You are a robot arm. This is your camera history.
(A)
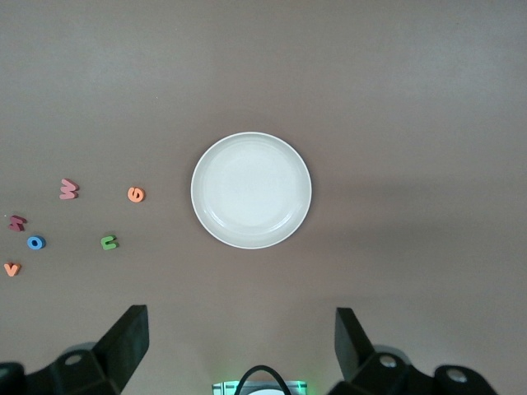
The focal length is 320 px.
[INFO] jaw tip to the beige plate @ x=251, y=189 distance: 388 mm.
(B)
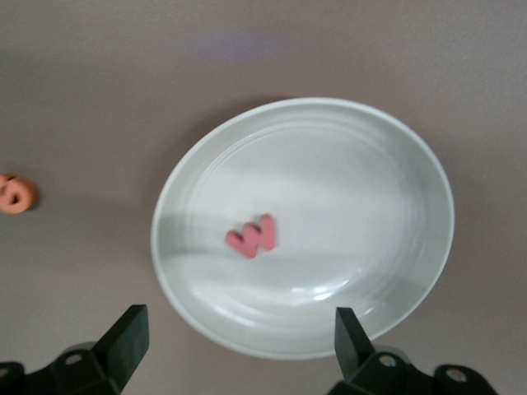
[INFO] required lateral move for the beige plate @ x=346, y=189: Right.
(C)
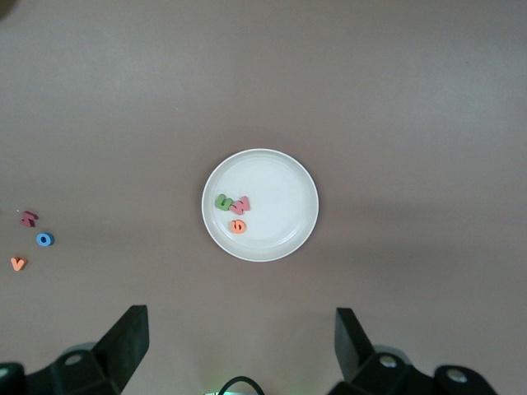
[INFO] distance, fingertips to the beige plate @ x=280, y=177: 400 mm.
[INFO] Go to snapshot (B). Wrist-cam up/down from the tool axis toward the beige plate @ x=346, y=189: Up.
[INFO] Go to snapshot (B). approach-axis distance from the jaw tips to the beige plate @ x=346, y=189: 60 mm.
